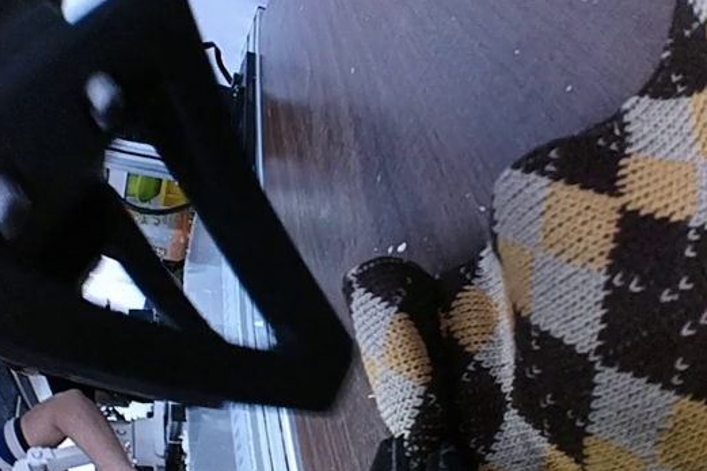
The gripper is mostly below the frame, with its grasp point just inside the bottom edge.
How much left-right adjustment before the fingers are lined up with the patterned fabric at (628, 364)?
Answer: From here, 1.1 in right.
